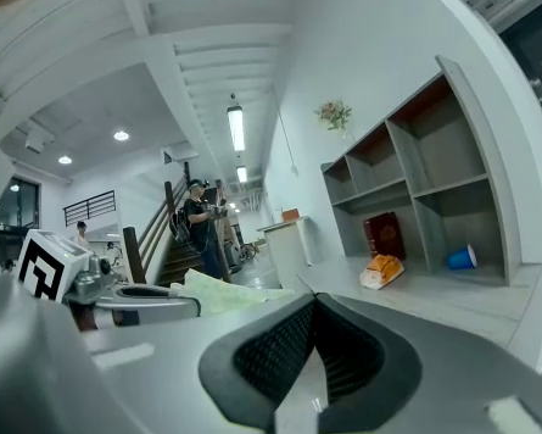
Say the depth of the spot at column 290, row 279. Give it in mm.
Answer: Approx. 1543 mm.
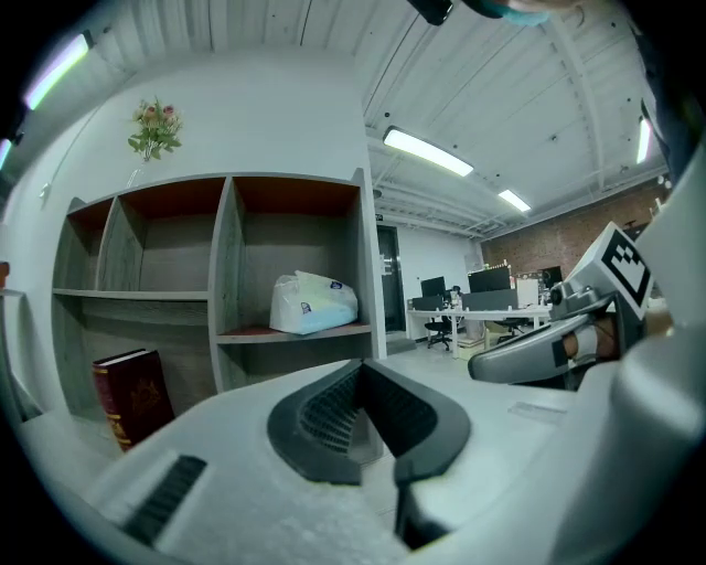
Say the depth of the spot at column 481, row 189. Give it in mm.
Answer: Approx. 2290 mm.
